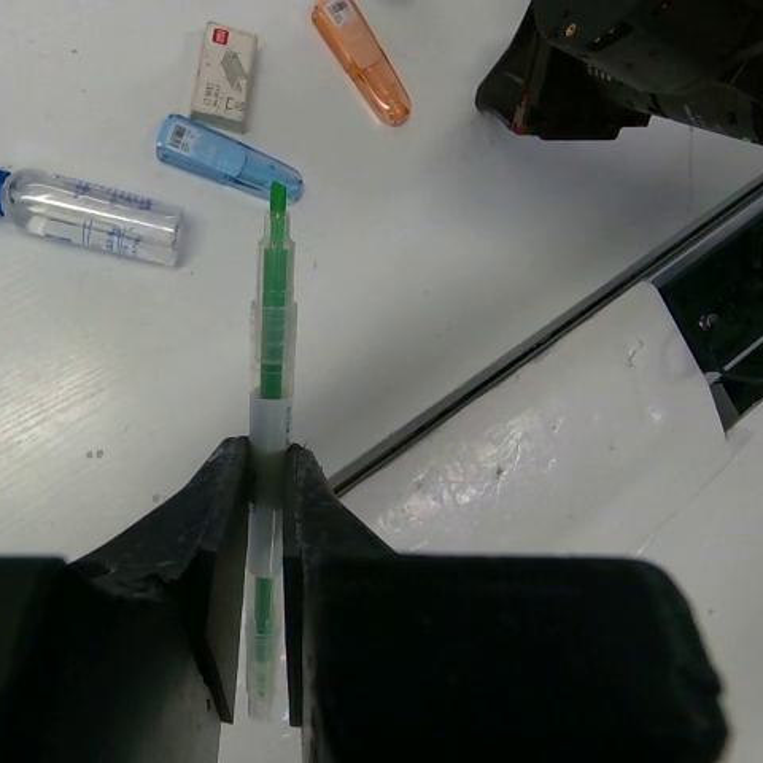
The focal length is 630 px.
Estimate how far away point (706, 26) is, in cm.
19.9
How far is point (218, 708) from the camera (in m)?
0.075
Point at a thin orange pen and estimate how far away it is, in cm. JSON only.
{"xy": [340, 23], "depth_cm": 36.8}
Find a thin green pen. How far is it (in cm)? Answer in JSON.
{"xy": [272, 310], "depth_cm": 13.1}
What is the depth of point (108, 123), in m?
0.344
